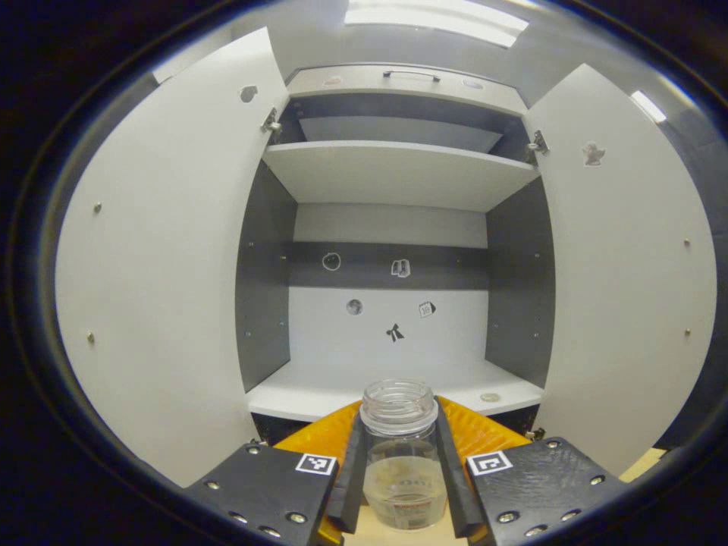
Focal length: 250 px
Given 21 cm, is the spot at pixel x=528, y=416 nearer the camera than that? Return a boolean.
False
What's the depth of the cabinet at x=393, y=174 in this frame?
Roughly 44.0 cm.
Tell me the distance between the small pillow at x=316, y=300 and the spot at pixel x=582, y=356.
No small pillow in view.
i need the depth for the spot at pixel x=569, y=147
Roughly 22.4 cm.
